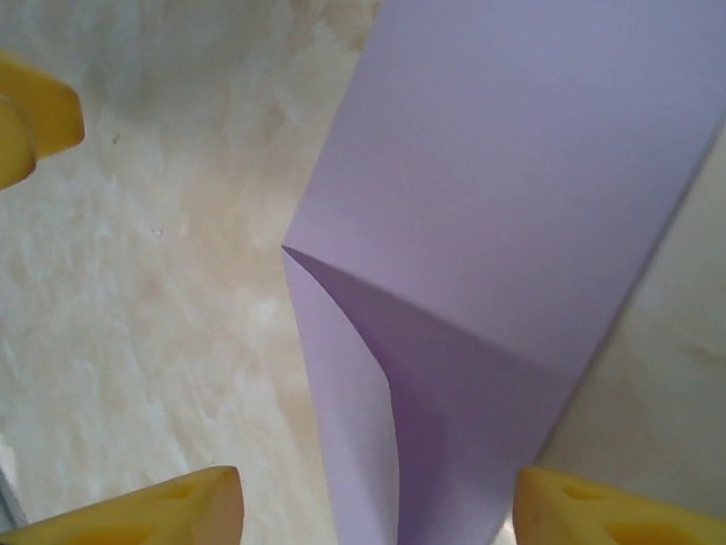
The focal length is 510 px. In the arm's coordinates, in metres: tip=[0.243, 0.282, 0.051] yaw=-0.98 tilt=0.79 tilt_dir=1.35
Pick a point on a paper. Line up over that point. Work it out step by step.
Paper: at (517, 146)
Going straight down, the gripper lands at: (469, 456)
Error right in the picture ≈ 0.016 m
Error up in the picture ≈ 0.076 m
Picture right, in the arm's axes = (cos(yaw), sin(yaw)) = (cos(-0.98), sin(-0.98)) = (0.557, -0.830)
Picture up, in the arm's axes = (-sin(yaw), cos(yaw)) = (0.830, 0.557)
Move = error right * picture right + error up * picture up = 0.016 * (0.557, -0.830) + 0.076 * (0.830, 0.557) = (0.072, 0.029) m
Target = tip + move = (0.243, 0.282) + (0.072, 0.029) = (0.315, 0.311) m
Length of the move = sqrt(0.072^2 + 0.029^2) = 0.078 m
Lined up to begin with (within 0.02 m)? 0.078 >= 0.02, so no
